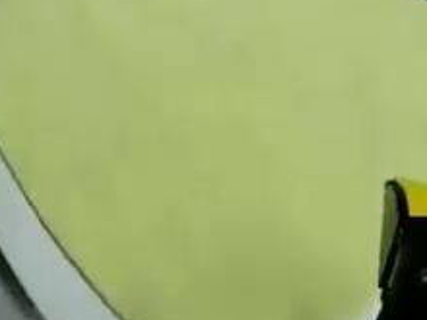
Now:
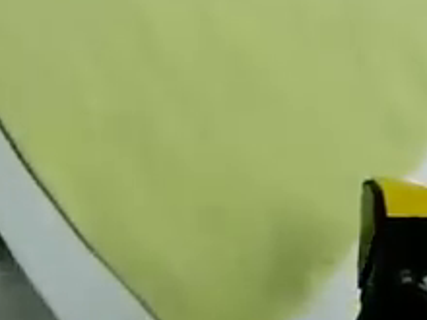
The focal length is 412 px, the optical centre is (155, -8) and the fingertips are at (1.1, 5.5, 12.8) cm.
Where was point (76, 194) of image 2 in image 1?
[103, 265]
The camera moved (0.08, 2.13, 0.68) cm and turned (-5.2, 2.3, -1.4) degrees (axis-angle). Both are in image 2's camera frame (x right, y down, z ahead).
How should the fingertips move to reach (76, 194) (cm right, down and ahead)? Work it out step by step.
In image 1: (103, 265)
Lens distortion: too large to triangulate
Depth by eye ≈ 14.3 cm
Right of the camera ≈ -3.1 cm
Down from the camera ≈ 7.8 cm
Offset = (right, down, depth) - fingertips = (-3.1, 7.8, 14.3) - (1.1, 5.5, 12.8) = (-4.2, 2.3, 1.5) cm
Between the fingers? no
